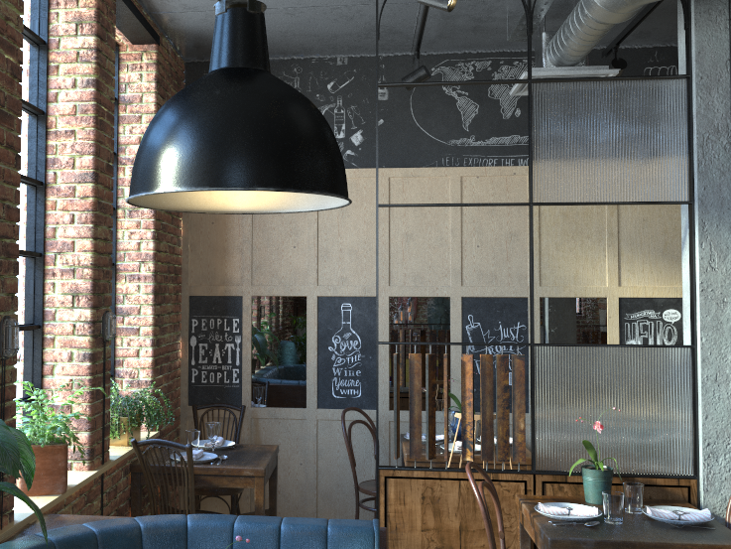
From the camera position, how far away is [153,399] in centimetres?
477

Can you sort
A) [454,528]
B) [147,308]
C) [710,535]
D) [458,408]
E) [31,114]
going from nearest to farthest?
[710,535], [31,114], [454,528], [147,308], [458,408]

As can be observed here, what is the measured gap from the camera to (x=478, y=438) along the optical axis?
574 cm

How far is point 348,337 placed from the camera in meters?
6.02

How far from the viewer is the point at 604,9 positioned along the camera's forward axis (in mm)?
4010

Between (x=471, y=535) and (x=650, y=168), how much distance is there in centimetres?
191

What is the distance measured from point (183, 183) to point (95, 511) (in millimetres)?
2791

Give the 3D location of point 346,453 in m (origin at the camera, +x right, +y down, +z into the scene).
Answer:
(-0.13, 1.21, 6.01)

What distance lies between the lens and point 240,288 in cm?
602

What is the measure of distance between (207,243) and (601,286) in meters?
2.66

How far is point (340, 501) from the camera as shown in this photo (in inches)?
236

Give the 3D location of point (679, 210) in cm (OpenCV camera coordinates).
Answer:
(203, -42, 605)

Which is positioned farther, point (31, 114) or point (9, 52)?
point (31, 114)

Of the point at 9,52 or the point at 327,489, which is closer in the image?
the point at 9,52

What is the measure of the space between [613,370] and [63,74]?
9.71 ft

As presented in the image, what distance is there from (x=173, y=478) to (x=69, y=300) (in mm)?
1078

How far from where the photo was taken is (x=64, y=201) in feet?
13.2

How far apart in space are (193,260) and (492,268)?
2.04m

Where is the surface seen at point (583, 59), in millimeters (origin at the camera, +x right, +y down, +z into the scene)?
(1214, -1216, 5114)

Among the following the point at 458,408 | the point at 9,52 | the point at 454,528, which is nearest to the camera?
the point at 9,52

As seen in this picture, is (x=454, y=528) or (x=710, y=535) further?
(x=454, y=528)

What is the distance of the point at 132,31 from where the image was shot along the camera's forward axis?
16.4 feet

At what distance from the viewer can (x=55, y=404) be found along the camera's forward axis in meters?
4.01
